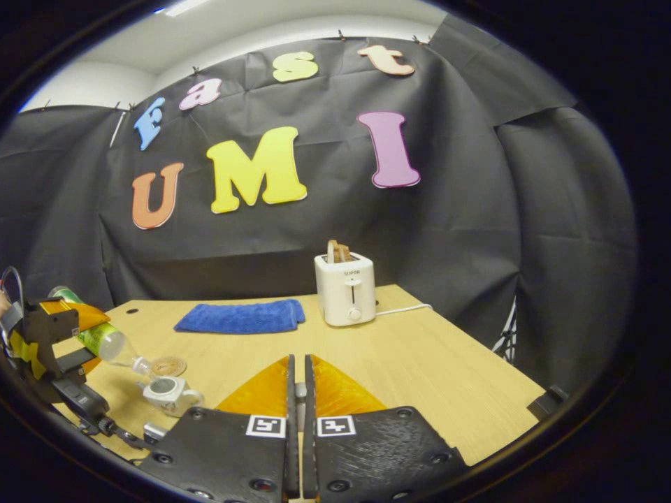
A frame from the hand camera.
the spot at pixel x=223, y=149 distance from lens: 67.3 cm
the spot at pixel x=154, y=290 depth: 73.6 cm
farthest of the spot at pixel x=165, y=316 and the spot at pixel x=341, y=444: the spot at pixel x=165, y=316
